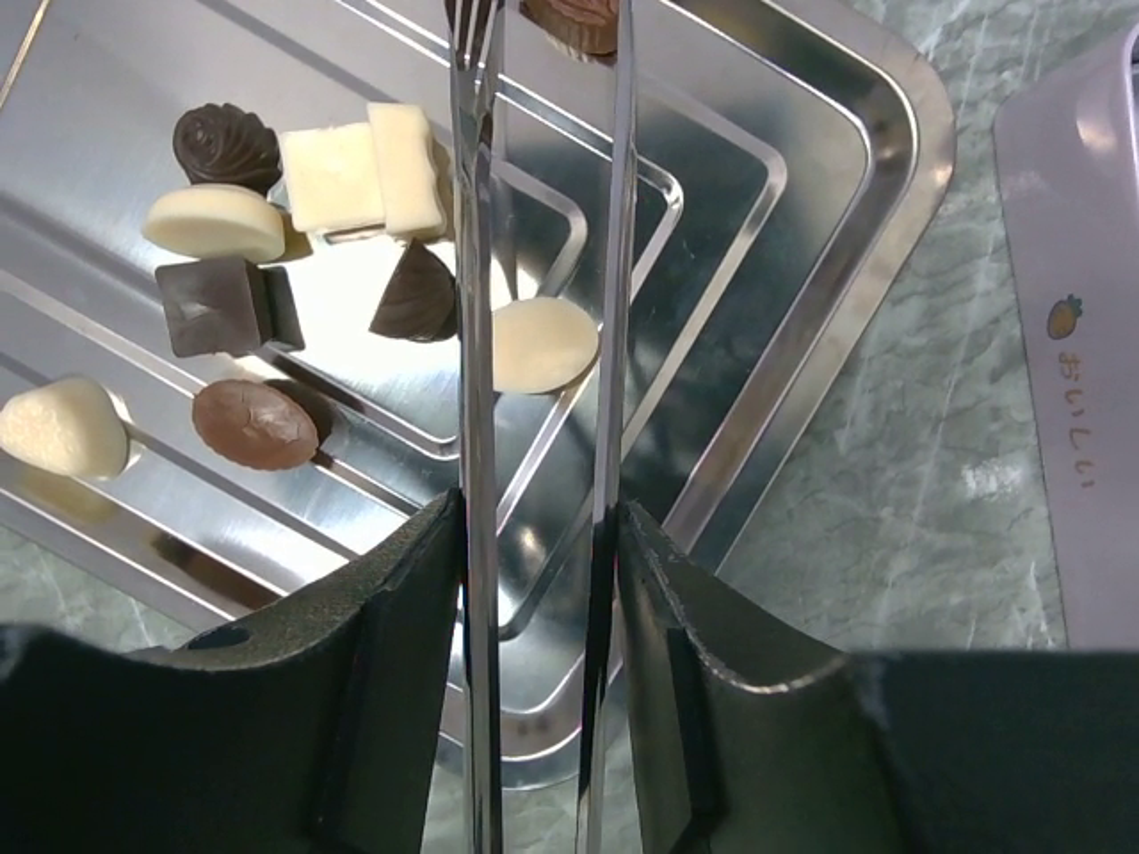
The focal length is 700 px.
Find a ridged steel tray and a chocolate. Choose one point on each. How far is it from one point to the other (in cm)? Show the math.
Ridged steel tray: pixel (796, 128), depth ≈ 21.0 cm
Chocolate: pixel (223, 146), depth ≈ 19.7 cm
Offset in the image plane ≈ 16.8 cm
Depth offset = 21.0 - 19.7 = 1.3 cm
Distance = √(offset in the image plane² + depth offset²) = √(16.8² + 1.3²) = 16.9 cm
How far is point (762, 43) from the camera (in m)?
0.206
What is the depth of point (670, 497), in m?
0.222
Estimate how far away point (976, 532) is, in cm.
22.3
